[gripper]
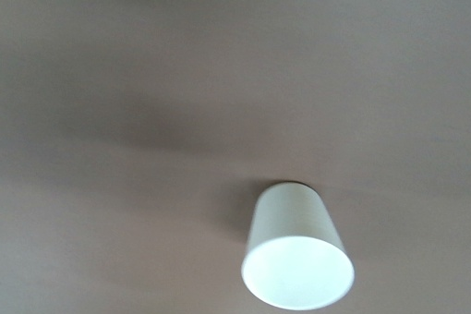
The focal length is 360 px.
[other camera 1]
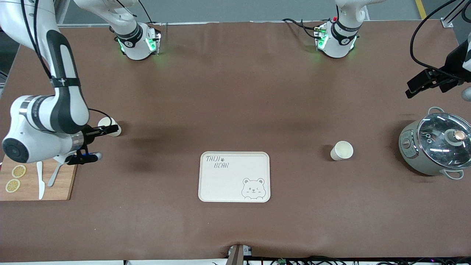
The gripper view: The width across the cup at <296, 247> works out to 0.075 m.
